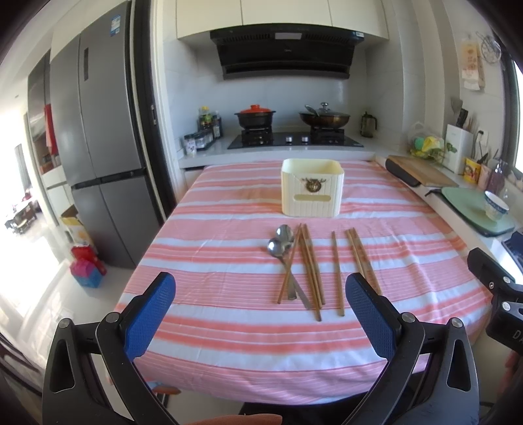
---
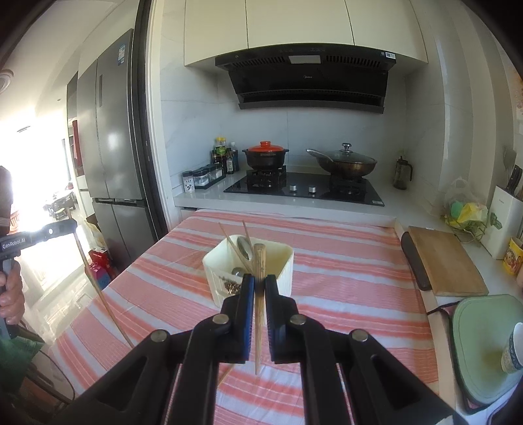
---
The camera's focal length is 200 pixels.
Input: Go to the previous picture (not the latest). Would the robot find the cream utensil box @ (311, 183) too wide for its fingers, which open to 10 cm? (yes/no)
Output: Yes
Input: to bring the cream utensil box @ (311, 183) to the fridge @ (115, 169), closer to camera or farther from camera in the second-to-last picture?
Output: Farther
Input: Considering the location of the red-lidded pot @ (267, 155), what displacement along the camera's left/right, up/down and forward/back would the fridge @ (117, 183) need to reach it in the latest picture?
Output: 93.0 cm to the right, 8.8 cm up and 4.1 cm back
